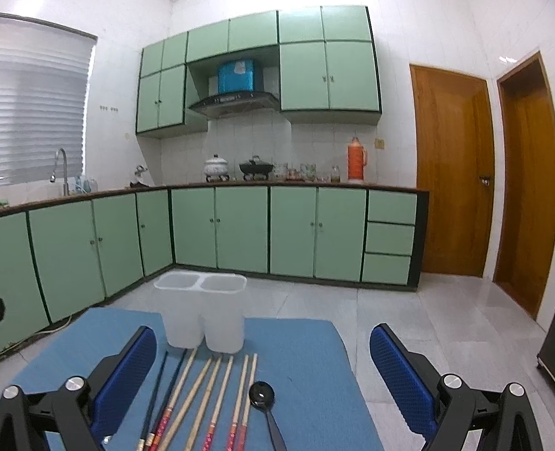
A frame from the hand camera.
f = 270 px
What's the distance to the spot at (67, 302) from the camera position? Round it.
approximately 120 centimeters
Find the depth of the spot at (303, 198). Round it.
approximately 196 centimeters
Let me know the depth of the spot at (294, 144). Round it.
approximately 245 centimeters
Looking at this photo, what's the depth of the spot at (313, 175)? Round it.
approximately 205 centimeters
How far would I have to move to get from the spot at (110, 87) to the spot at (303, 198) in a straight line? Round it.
approximately 214 centimeters
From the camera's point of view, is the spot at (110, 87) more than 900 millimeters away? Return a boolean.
true
